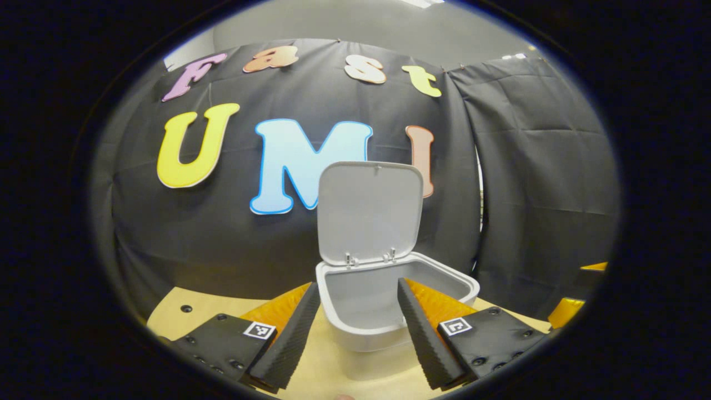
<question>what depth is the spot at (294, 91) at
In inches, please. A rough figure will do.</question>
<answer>Close to 21 inches.</answer>
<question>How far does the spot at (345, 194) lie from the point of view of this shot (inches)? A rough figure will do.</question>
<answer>About 13 inches.</answer>
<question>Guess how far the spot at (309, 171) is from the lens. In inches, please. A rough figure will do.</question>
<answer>Around 22 inches.</answer>
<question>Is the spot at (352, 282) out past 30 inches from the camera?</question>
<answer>nope</answer>
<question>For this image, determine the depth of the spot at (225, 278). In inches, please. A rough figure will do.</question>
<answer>It's about 19 inches away.</answer>
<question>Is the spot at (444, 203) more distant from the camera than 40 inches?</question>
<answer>nope</answer>
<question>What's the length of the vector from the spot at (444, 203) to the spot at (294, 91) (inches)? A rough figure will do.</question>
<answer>Around 35 inches.</answer>
